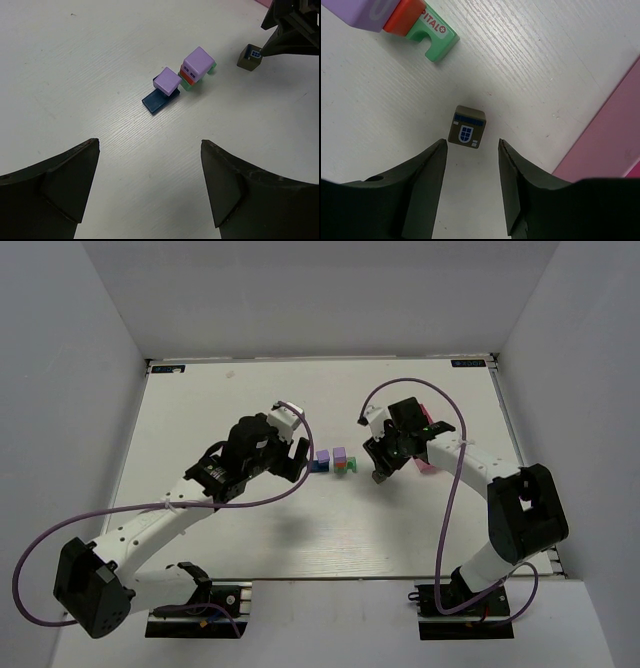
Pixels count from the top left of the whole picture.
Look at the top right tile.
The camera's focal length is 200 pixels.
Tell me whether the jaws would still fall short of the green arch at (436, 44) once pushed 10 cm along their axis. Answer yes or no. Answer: no
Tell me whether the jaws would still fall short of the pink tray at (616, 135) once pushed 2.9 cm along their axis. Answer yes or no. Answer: no
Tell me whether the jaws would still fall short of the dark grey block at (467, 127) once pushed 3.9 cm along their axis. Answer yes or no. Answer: no
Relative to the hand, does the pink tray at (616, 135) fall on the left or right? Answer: right
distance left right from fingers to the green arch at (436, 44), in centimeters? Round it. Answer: left by 3 cm
